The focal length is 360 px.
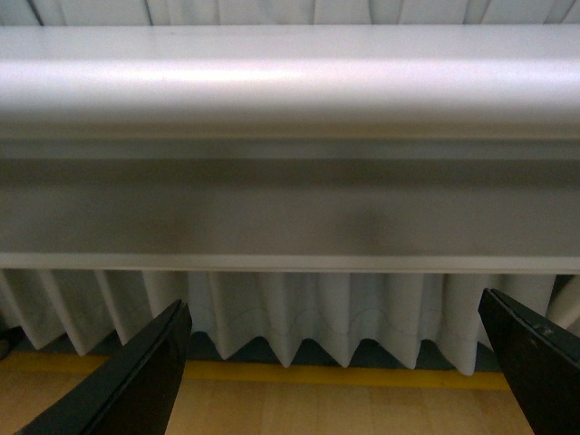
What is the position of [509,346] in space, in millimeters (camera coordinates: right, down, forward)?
(53, 30, 87)

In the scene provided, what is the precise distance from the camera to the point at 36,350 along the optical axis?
2.538 feet

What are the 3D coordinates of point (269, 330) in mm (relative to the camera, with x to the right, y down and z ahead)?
(-47, 244, 811)

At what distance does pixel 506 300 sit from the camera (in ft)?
0.29

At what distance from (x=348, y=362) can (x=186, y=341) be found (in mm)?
743

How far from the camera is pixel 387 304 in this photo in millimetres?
798

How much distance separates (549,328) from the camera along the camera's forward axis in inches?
3.08

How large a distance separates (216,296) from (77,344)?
0.32m

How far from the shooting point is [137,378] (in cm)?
7.2

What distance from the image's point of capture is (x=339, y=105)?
0.531 feet

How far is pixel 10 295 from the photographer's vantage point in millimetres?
788

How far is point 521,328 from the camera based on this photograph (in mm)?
82

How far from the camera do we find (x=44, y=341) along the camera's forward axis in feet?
2.56

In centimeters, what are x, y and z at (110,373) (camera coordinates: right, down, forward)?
(-3.6, 3.0, 7.1)
